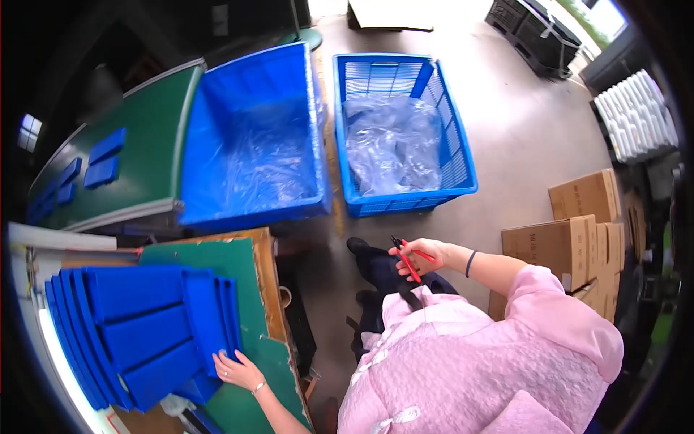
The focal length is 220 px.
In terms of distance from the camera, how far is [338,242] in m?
1.28

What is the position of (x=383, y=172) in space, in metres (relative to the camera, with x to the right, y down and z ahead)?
(0.169, -0.241, 1.092)

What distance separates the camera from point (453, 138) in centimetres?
93.1

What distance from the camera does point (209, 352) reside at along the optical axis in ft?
1.34

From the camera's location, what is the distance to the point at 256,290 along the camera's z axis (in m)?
0.51

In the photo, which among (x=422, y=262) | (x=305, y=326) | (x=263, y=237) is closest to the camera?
(x=422, y=262)

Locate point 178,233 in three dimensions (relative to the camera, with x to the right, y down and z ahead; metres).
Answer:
(-1.121, 0.083, 1.129)

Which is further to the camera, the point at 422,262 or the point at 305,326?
the point at 305,326

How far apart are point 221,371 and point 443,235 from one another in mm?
1292

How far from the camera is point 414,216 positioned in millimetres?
1268

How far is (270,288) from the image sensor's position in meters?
0.52

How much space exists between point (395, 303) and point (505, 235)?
46.45 inches

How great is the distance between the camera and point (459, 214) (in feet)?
4.17

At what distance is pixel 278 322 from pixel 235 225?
21.65 inches

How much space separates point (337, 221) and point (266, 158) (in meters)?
0.54

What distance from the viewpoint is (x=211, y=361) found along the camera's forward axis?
403 millimetres

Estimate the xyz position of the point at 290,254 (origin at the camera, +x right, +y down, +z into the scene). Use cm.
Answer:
(-33.0, 18.8, 120.0)

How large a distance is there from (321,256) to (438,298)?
0.93 m

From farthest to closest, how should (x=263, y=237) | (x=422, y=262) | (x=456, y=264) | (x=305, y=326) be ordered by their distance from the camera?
(x=305, y=326) → (x=263, y=237) → (x=422, y=262) → (x=456, y=264)

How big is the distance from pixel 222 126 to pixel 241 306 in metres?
0.84

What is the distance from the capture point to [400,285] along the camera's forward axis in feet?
1.63

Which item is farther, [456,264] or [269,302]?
[269,302]
